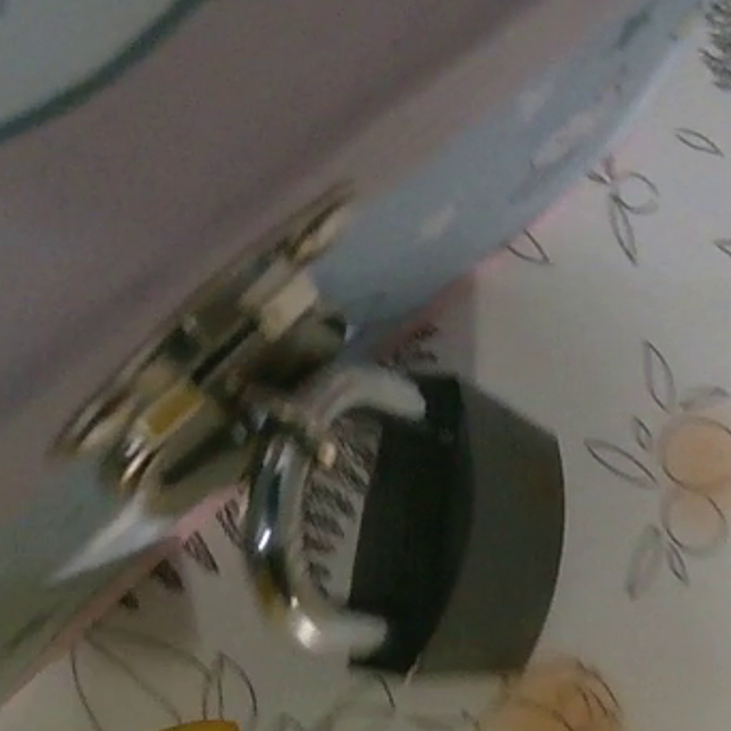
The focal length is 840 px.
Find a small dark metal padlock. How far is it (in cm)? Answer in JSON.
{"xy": [464, 509], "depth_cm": 9.5}
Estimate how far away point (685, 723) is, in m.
0.114
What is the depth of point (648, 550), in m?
0.118
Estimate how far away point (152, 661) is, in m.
0.102
